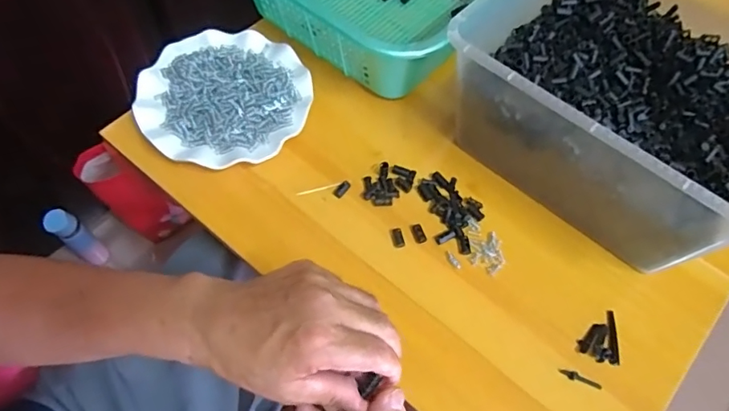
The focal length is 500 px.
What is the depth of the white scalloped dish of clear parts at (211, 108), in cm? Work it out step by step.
Opposite edges: (134, 100), (313, 100)
Physical size ≈ 19.5 cm
Size in pixels = 313 - 134 = 179 px
Depth = focal length · physical size / size in pixels = 500 · 19.5 / 179 = 54.5 cm
